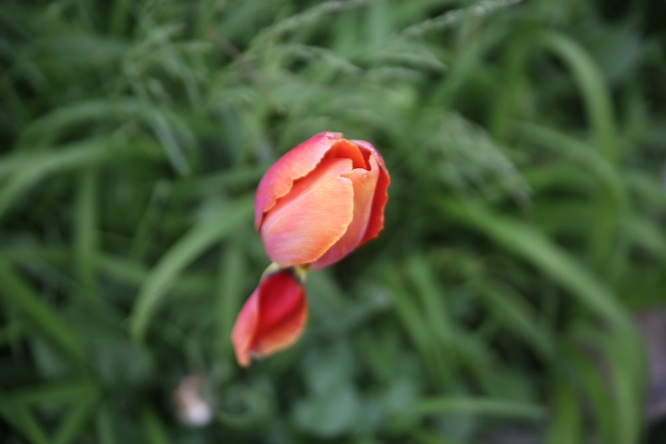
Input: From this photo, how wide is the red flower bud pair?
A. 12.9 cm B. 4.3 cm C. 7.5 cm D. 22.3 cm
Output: B
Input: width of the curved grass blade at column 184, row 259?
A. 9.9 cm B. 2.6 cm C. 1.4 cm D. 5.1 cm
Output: C
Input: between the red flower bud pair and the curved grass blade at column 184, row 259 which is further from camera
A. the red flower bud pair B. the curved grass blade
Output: B
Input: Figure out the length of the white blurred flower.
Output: 2.8 cm.
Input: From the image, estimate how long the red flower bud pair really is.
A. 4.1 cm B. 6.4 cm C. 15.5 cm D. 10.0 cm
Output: D
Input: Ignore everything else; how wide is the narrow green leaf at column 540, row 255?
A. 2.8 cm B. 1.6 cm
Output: B
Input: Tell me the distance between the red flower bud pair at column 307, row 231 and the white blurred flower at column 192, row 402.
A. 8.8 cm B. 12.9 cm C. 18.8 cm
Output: C
